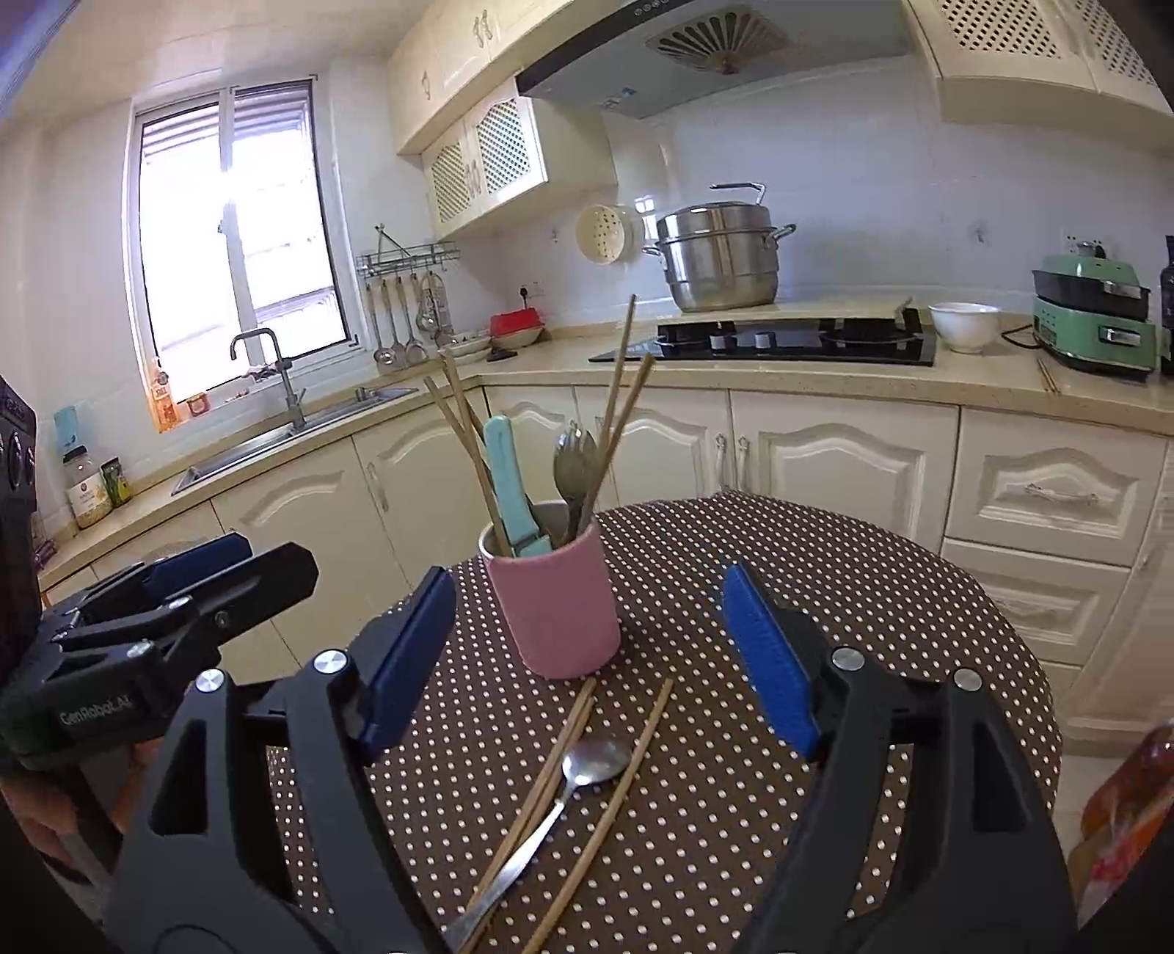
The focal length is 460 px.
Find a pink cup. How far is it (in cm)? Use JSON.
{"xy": [556, 597], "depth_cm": 27.5}
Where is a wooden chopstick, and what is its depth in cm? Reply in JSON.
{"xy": [621, 793], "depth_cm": 19.7}
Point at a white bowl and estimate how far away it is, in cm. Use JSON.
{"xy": [968, 326], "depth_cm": 54.5}
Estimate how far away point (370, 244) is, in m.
1.52
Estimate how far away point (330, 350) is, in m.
1.55
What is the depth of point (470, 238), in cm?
177.8
